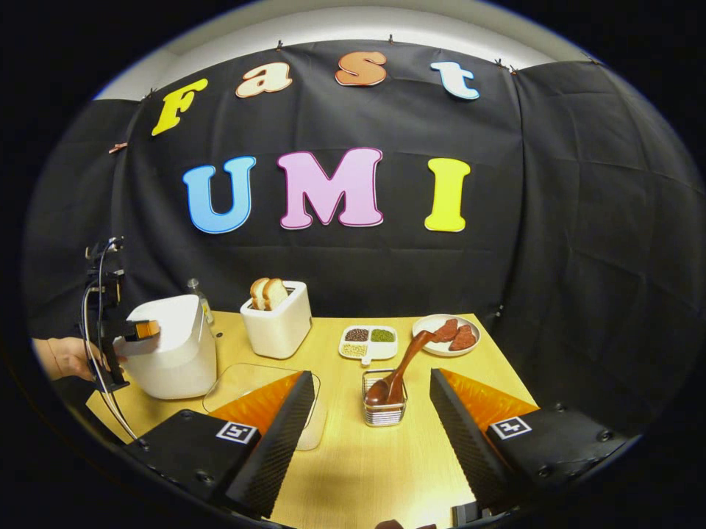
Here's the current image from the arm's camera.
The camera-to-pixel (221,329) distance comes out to 0.694 metres.
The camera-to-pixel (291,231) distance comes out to 0.800 metres.
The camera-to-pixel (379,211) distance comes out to 0.772 metres.
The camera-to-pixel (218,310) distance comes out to 0.863 metres.
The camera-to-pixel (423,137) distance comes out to 0.686 metres.
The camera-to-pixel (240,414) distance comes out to 0.081 metres.
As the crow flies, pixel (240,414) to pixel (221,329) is 0.752 metres.
